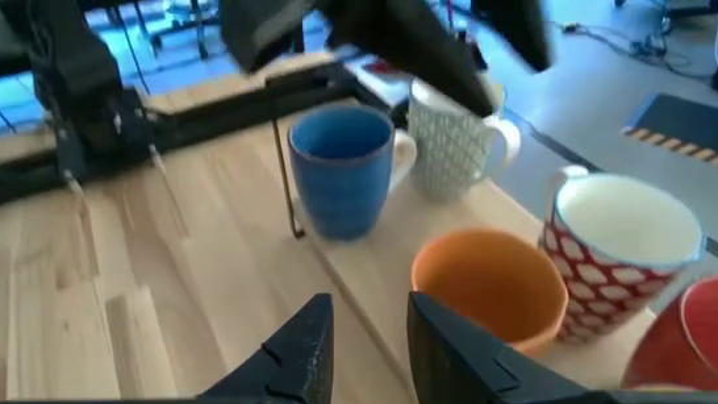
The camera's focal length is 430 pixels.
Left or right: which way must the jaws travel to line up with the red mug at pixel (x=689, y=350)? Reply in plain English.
The side of the gripper that the red mug at pixel (x=689, y=350) is on is the right.
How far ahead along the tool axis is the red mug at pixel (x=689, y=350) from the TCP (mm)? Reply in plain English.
Looking down the gripper's axis, the fingertips are behind the red mug at pixel (x=689, y=350) by 75 mm.
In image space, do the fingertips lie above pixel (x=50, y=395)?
Yes.
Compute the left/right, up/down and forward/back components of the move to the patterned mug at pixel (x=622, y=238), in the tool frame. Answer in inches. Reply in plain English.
In the end effector's own frame, reaching the patterned mug at pixel (x=622, y=238) takes a move of 6.4 in right, 1.3 in down and 5.5 in forward.
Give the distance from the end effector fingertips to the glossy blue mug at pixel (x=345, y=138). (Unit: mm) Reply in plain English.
The gap between the jaw tips and the glossy blue mug at pixel (x=345, y=138) is about 293 mm.
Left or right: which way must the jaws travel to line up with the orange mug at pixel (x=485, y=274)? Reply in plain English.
To bring the tool in line with the orange mug at pixel (x=485, y=274), nudge it right.
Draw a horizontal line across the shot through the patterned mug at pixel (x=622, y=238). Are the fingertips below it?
Yes.
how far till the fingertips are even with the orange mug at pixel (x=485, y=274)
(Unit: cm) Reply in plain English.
The orange mug at pixel (x=485, y=274) lies ahead of the gripper tips, along the gripper axis, by 16.7 cm.
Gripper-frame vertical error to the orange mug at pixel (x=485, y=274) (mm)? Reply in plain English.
The TCP, moving up or down in the gripper frame to center on the orange mug at pixel (x=485, y=274), needs to go 70 mm down.
